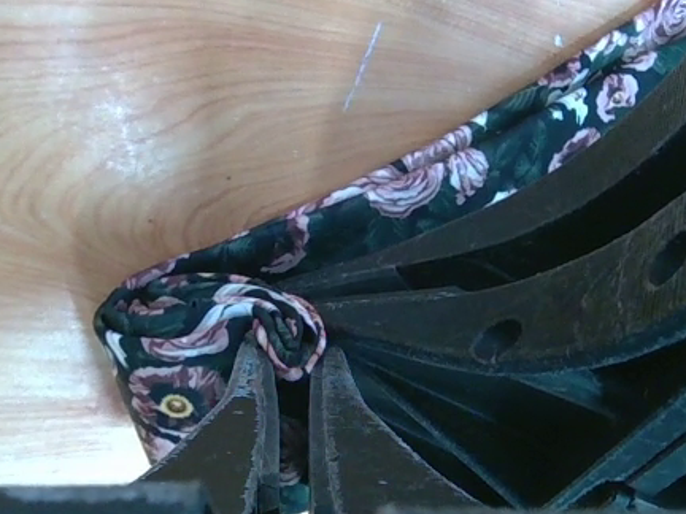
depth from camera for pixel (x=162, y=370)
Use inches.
around 5.7 in
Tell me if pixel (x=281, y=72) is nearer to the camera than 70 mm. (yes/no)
no
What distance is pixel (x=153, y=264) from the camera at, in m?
around 0.163 m
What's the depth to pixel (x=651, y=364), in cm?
around 9.8 cm
